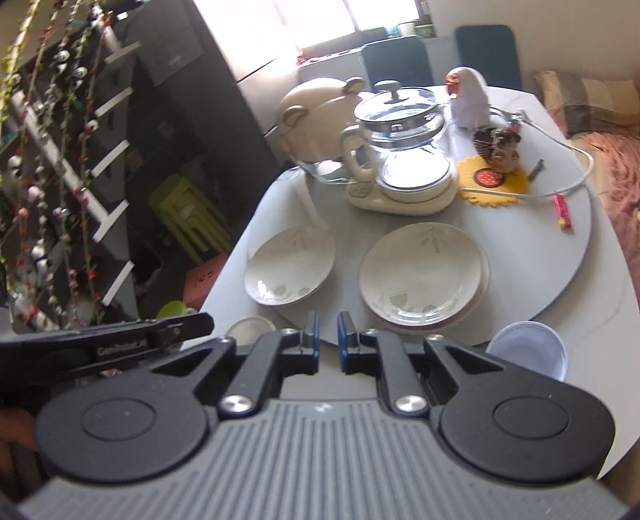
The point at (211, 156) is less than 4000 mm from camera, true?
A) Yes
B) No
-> A) Yes
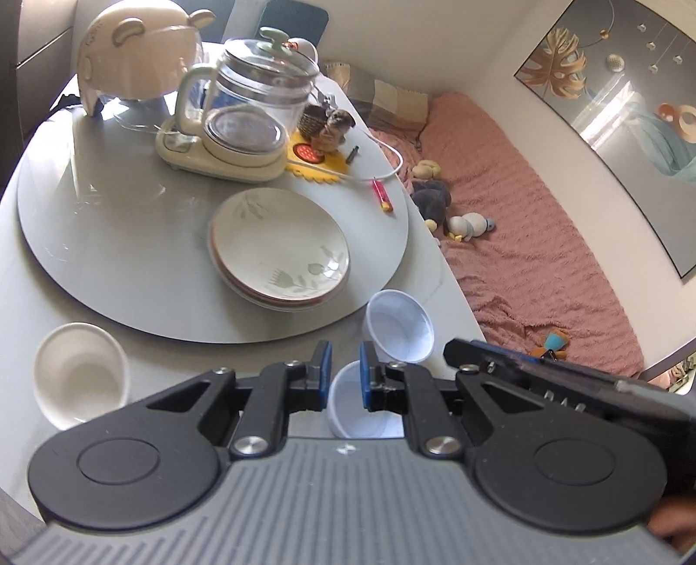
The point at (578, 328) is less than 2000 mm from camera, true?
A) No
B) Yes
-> B) Yes
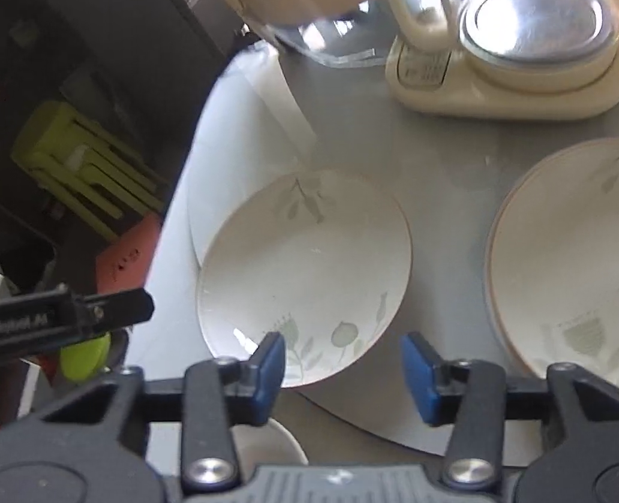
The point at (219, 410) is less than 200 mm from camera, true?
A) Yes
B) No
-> A) Yes
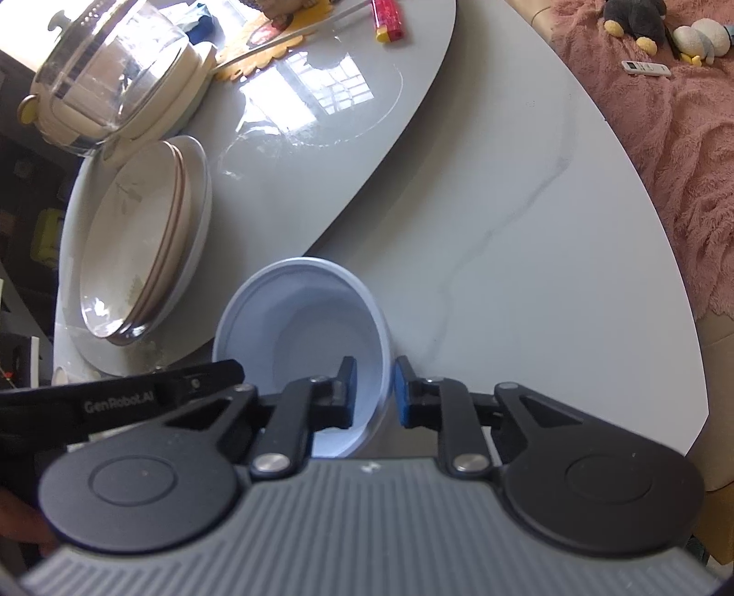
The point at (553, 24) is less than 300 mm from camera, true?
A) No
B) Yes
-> A) No
